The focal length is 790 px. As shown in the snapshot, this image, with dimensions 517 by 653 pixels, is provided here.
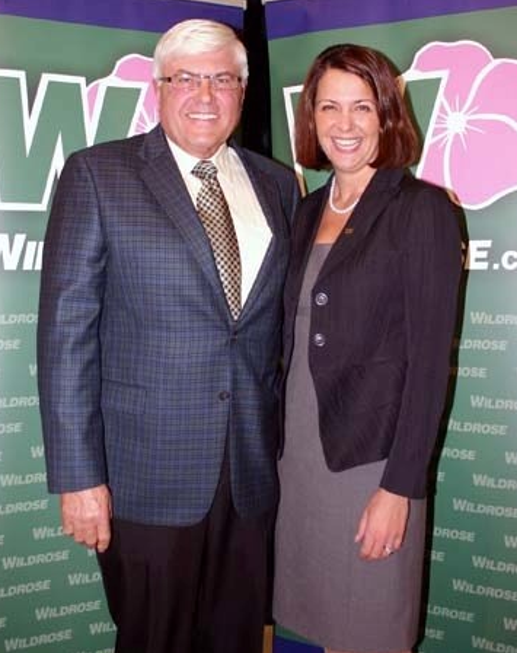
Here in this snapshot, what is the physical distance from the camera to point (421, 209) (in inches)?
61.8

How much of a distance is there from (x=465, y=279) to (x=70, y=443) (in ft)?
3.86

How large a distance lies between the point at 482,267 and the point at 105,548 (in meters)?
1.21

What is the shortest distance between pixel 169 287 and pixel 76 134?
760 mm

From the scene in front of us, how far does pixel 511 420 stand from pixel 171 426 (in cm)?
101

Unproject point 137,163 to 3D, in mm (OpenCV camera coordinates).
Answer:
(-254, -342, 1666)

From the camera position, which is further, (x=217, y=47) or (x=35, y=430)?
(x=35, y=430)

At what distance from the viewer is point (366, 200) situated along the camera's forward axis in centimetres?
164

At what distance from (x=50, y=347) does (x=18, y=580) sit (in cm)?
94

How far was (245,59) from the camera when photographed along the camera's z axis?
1750 mm

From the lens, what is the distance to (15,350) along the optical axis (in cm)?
213

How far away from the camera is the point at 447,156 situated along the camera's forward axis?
2.14 metres

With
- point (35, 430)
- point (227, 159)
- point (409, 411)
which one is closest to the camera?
point (409, 411)

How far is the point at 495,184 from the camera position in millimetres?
2085

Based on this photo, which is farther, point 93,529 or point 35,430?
point 35,430

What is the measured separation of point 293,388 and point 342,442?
0.18m

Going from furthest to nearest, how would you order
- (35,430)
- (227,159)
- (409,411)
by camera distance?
(35,430) → (227,159) → (409,411)

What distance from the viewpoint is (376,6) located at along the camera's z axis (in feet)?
7.15

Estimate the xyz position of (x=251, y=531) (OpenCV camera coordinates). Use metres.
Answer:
(-0.02, 0.46, 1.78)

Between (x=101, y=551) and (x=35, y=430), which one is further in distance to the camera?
(x=35, y=430)

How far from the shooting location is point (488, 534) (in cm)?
221

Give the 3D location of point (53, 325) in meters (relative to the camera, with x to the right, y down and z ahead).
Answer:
(-0.41, 0.00, 1.58)

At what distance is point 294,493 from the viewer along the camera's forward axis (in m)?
1.76
